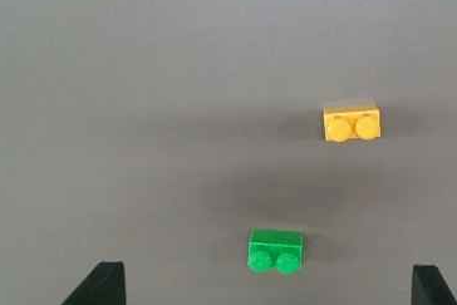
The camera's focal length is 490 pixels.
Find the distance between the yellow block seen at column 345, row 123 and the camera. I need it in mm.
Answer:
539 mm
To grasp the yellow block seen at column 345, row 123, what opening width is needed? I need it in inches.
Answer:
1.4 in
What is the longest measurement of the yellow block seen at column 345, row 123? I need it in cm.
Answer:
6.0 cm
